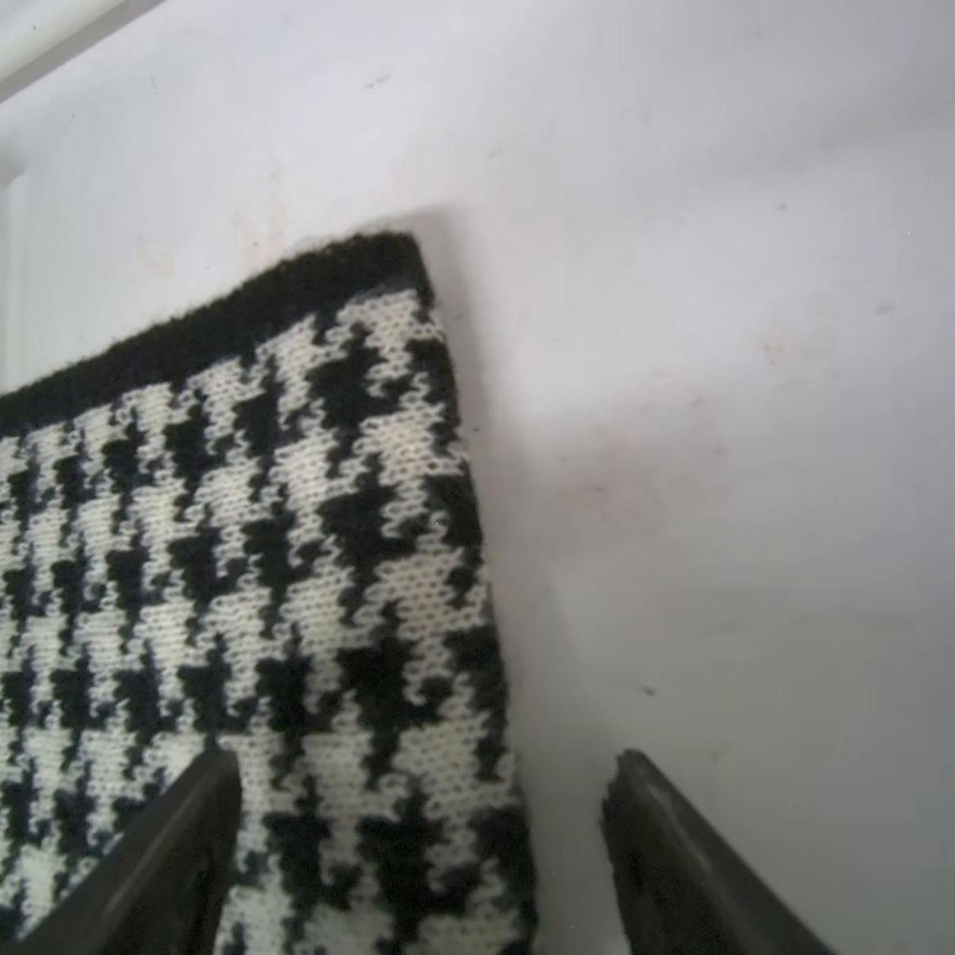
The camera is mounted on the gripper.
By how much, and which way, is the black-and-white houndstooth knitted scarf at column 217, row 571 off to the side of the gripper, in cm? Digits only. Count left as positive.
4.3
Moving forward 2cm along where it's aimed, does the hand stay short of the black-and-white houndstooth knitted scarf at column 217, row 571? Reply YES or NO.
YES
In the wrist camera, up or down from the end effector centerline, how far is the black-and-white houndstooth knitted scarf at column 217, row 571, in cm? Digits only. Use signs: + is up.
1.9
